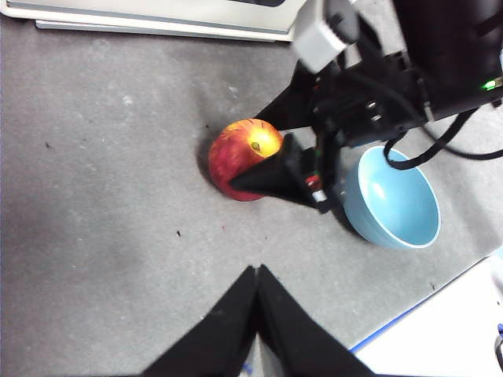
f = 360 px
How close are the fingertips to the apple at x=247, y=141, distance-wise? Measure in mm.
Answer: about 202 mm
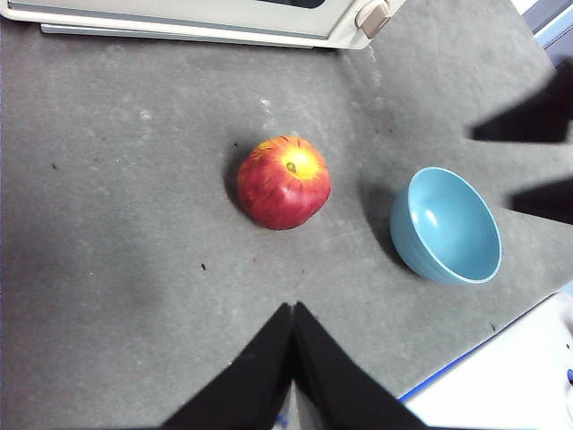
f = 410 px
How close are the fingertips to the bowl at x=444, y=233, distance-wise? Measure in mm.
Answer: about 374 mm
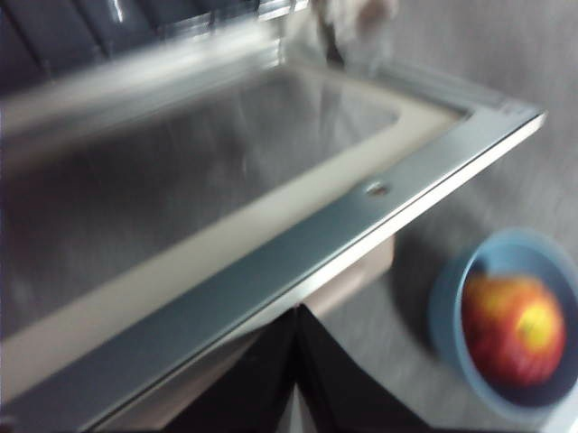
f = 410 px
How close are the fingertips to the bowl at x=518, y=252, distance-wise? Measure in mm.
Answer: about 253 mm
